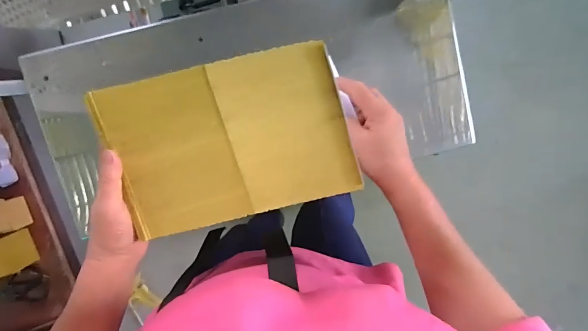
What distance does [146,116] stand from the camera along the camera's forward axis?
35.6cm

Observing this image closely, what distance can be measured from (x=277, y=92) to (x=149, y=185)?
16.4 cm

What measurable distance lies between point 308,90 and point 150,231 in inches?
8.77

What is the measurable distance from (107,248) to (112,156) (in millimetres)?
93

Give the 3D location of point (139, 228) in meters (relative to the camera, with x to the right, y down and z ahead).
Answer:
(-0.162, 0.066, 0.368)

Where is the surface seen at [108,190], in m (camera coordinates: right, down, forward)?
(-0.185, 0.025, 0.350)

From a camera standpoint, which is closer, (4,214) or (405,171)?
(405,171)

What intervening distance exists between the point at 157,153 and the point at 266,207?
0.126 m

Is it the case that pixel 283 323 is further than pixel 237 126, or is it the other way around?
pixel 237 126

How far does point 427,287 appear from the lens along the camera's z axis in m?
0.375

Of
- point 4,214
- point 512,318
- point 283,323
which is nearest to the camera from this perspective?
point 283,323

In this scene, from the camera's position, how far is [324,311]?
0.279m

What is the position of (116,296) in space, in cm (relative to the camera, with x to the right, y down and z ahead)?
(-18.3, 13.5, 36.1)

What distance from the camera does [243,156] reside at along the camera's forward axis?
0.359m

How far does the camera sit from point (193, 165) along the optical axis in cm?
36.5

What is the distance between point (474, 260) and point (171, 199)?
0.317m

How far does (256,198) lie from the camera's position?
0.365 metres

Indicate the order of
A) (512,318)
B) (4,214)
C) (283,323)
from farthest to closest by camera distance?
(4,214)
(512,318)
(283,323)

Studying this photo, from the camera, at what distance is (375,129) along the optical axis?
0.380 m

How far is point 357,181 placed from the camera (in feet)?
1.203

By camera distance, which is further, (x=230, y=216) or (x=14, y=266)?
(x=14, y=266)

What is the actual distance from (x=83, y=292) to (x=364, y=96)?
355 millimetres

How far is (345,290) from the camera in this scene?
0.322 metres
